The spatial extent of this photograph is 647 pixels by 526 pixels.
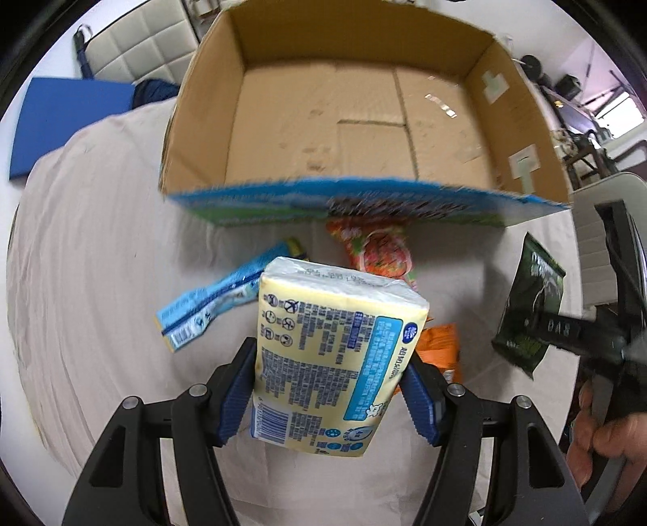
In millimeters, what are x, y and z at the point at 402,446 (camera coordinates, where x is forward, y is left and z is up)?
(213, -83, -188)

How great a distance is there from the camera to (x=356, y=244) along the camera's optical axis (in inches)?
9.02

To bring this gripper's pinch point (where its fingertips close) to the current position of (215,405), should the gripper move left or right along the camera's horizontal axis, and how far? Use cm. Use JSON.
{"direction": "left", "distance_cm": 3.5}

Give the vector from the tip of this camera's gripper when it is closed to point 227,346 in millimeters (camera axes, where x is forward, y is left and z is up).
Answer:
(89, 95, -36)

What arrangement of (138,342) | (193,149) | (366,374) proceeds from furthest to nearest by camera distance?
1. (138,342)
2. (193,149)
3. (366,374)

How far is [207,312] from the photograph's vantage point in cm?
21.9

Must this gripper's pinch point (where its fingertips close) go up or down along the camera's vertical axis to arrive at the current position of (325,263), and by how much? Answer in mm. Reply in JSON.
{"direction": "up", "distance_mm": 44}

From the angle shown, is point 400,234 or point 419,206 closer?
point 419,206

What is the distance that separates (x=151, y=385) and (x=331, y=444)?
23.6 cm

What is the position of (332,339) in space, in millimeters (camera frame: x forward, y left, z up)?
(82, -2, -22)

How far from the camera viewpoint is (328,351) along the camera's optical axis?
0.083m

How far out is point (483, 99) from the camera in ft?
0.736

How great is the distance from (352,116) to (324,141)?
5.0cm

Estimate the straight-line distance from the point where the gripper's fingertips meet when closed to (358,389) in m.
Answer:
0.046

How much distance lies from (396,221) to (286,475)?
295mm

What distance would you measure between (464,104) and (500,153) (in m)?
0.092

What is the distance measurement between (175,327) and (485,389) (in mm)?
350

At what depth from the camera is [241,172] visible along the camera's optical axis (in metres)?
0.230

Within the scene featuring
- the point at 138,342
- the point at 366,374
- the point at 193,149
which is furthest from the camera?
the point at 138,342

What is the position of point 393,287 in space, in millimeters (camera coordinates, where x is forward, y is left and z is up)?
(92, -26, -5)

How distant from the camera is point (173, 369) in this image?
21.3 cm

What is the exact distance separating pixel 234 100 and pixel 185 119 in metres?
0.117

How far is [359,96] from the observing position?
9.48 inches

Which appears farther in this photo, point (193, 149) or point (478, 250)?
point (478, 250)

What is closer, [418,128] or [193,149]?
[193,149]

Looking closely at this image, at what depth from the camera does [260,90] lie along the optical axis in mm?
236

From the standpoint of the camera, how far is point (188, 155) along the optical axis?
150 mm
